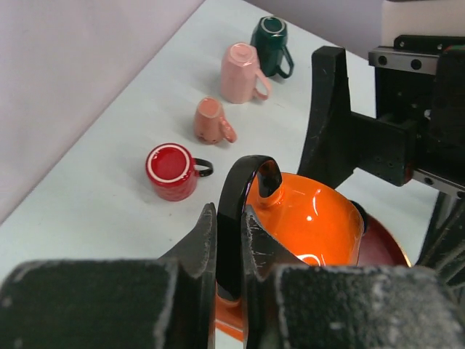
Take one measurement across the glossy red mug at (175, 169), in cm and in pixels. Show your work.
Actual size ≈ 10.3 cm
Endpoints: (154, 148), (194, 188)
Size in pixels = √((194 - 154)² + (188 - 148)²) = 57 px
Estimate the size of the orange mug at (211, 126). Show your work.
Actual size ≈ 8.9 cm
Endpoints: (200, 101), (218, 141)
Size in pixels = √((218 - 200)² + (141 - 101)²) = 44 px
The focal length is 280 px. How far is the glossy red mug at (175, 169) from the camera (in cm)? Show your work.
Distance from the camera = focal length × actual size / size in pixels = 280 × 10.3 / 57 = 50.6 cm
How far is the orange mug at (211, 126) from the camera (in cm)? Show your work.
Distance from the camera = focal length × actual size / size in pixels = 280 × 8.9 / 44 = 56.6 cm
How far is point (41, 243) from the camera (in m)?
0.50
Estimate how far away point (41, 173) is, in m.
0.54
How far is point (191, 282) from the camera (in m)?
0.04
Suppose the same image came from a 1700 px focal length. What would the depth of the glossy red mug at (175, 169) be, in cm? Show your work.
Distance from the camera = focal length × actual size / size in pixels = 1700 × 10.3 / 57 = 307.2 cm
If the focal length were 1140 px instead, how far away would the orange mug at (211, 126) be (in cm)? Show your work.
Distance from the camera = focal length × actual size / size in pixels = 1140 × 8.9 / 44 = 230.6 cm
